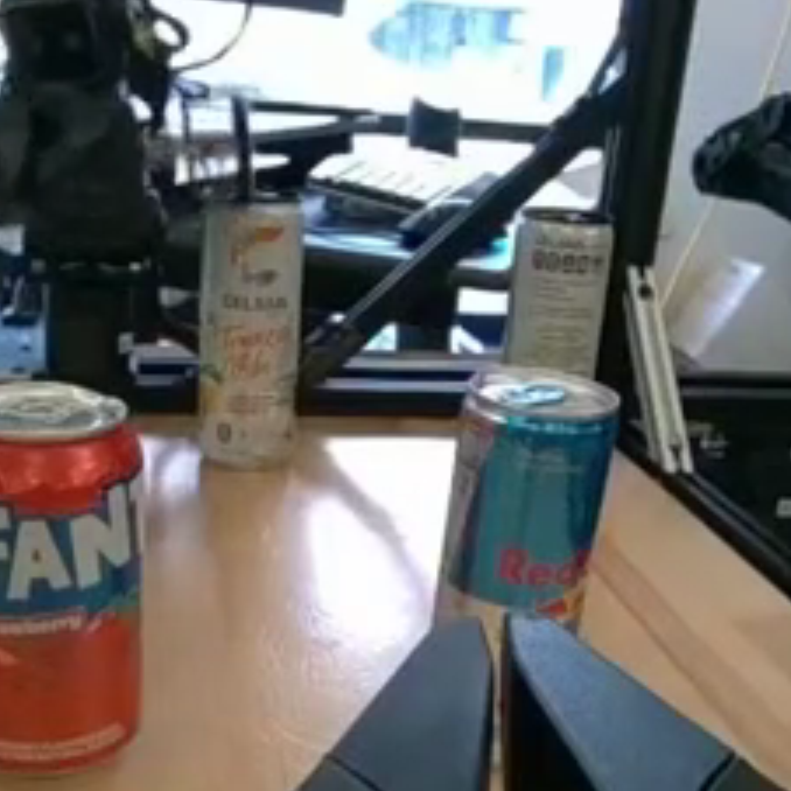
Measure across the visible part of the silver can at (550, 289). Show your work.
Real size ≈ 5.8 cm
Endpoints: (511, 285), (608, 297)
Size in the image = √((608 - 511)² + (297 - 285)²) = 98 px
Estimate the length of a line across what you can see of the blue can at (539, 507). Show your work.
Real size ≈ 4.9 cm
Endpoints: (453, 493), (598, 517)
Size in the image = √((598 - 453)² + (517 - 493)²) = 147 px
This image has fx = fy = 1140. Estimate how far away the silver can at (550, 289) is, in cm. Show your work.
Depth = focal length × real size / size in the image = 1140 × 5.8 / 98 = 67.5 cm
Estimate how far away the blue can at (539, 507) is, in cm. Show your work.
Depth = focal length × real size / size in the image = 1140 × 4.9 / 147 = 38.0 cm
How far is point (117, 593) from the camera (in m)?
0.36
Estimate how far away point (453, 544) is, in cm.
39.3
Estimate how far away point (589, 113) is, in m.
0.74
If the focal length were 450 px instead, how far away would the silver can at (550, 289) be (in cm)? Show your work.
Depth = focal length × real size / size in the image = 450 × 5.8 / 98 = 26.6 cm
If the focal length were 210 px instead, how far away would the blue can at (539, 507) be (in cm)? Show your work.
Depth = focal length × real size / size in the image = 210 × 4.9 / 147 = 7.0 cm
